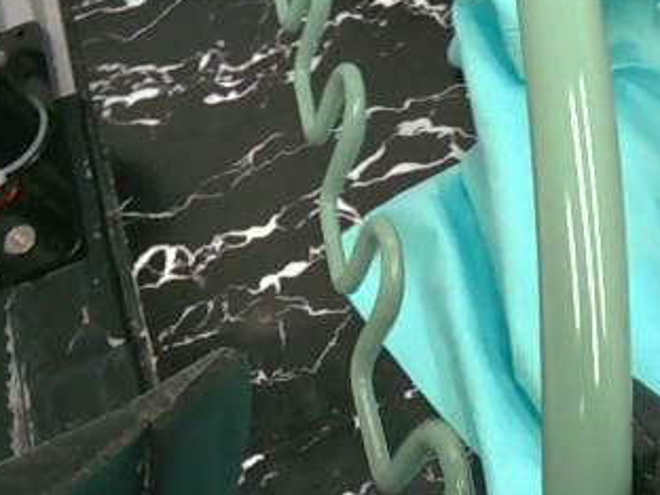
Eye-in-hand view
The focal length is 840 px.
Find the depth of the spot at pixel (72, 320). The camera is 19.7 in from the spot at pixel (72, 320).
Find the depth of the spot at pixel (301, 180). The camera is 19.7 in from the spot at pixel (301, 180).
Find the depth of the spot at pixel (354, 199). The camera is 19.1 in from the spot at pixel (354, 199).
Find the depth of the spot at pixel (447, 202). The camera is 17.6 in from the spot at pixel (447, 202).
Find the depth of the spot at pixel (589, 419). The camera is 3.5 in from the spot at pixel (589, 419).
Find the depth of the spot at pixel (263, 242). The camera is 19.2 in from the spot at pixel (263, 242).
